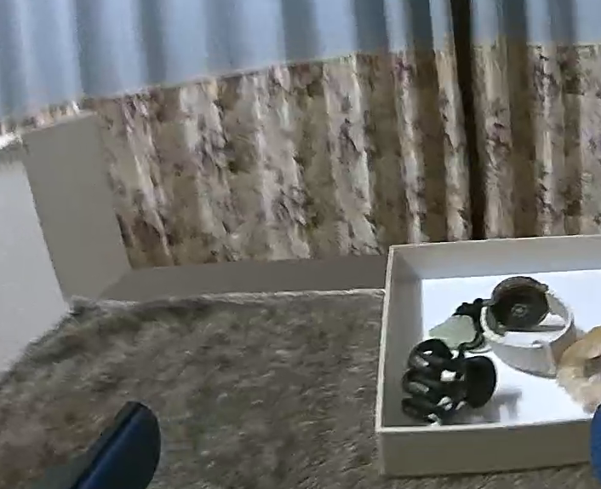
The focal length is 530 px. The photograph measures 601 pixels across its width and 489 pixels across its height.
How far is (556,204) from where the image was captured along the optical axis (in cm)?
145.7

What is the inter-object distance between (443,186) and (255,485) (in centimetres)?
136.5

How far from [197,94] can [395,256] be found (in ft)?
4.318

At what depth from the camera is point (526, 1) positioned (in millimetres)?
1291

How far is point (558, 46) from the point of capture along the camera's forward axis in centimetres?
130.7

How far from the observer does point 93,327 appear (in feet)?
1.493

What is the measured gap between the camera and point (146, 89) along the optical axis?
1591 mm

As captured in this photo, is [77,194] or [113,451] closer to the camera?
[113,451]

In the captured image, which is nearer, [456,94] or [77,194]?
[77,194]

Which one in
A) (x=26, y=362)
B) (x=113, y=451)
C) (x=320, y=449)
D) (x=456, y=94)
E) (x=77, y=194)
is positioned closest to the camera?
(x=113, y=451)

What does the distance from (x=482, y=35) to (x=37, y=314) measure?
4.531 feet

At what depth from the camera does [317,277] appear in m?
0.510

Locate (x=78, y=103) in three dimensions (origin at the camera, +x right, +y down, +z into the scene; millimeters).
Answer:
(-734, -456, 1571)

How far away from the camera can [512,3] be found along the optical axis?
1299 mm

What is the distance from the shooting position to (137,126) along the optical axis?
5.363 ft

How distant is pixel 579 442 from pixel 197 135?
1.572 m

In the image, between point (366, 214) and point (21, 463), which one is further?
point (366, 214)

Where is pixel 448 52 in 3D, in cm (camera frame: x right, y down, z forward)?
(40.0, -54.2, 136.3)

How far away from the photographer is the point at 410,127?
4.756 feet

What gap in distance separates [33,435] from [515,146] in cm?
143.5

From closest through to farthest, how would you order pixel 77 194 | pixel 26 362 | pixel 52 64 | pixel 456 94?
pixel 26 362 → pixel 77 194 → pixel 456 94 → pixel 52 64

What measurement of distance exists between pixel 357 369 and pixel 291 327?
0.083 metres

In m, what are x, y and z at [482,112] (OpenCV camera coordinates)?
(0.509, -0.382, 1.401)
